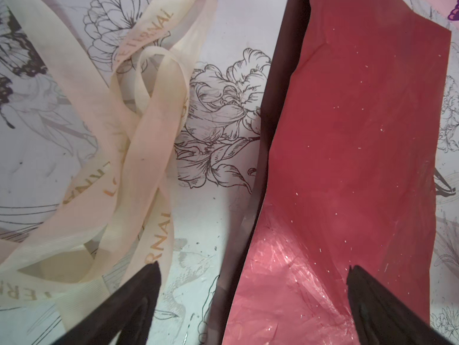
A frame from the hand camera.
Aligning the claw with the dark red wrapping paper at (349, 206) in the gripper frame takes 10.7 cm right and 4.8 cm down.
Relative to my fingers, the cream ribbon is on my left.
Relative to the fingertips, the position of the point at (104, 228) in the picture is higher.
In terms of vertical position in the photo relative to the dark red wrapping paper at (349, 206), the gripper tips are further down.
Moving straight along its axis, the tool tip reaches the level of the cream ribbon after 4.6 cm.
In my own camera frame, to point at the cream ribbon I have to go up.
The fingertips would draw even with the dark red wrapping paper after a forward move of 10.9 cm.
